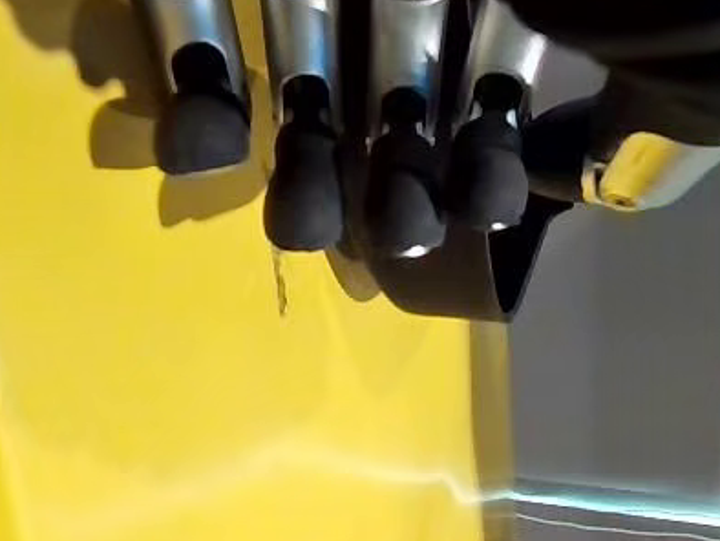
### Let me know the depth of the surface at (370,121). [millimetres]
about 114 millimetres

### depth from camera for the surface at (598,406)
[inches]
about 32.0 inches

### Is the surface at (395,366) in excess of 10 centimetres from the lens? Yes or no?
yes

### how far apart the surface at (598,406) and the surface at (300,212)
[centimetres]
about 81.7 centimetres

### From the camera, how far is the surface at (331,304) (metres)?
about 0.189 metres

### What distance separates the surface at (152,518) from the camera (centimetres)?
about 12.3 centimetres

